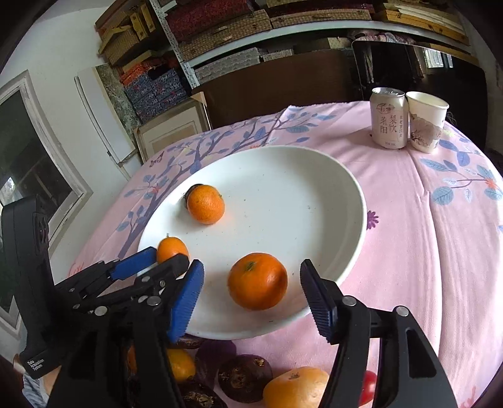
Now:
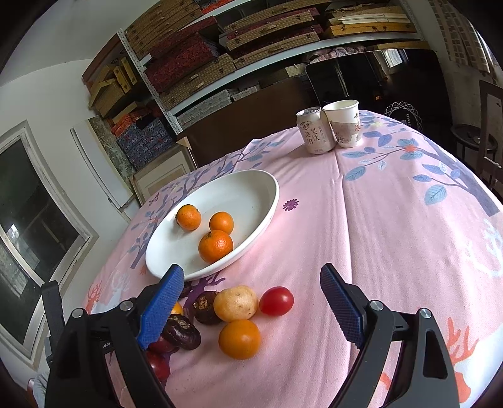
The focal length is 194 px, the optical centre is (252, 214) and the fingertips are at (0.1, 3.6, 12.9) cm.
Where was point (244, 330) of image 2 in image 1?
out of view
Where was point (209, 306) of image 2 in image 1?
[251, 386]
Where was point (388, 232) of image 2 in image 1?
[478, 297]
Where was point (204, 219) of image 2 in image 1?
[229, 210]
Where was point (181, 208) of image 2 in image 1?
[194, 188]
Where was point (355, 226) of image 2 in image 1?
[449, 279]
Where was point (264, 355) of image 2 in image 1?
out of view
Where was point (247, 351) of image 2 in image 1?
out of view
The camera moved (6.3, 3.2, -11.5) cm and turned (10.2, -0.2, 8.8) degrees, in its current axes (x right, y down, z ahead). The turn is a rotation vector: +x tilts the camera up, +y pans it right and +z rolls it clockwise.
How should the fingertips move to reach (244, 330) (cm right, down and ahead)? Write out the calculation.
In image 1: out of view, so can't triangulate
Depth ~ 14.0 cm
Right of the camera ~ -0.7 cm
Down from the camera ~ 9.6 cm
From the fingertips = (right, down, depth) - fingertips = (-0.7, 9.6, 14.0) - (0.1, 3.6, 12.9) = (-0.8, 6.0, 1.1) cm
If I closed now, would that point be between the fingertips? no
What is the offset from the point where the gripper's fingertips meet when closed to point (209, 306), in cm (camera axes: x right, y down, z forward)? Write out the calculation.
In image 1: (251, 386)
Lens distortion: too large to triangulate
Depth ~ 18.6 cm
Right of the camera ~ -4.6 cm
Down from the camera ~ 9.9 cm
From the fingertips = (right, down, depth) - fingertips = (-4.6, 9.9, 18.6) - (0.1, 3.6, 12.9) = (-4.7, 6.3, 5.7) cm
If I closed now, would that point be between the fingertips? no
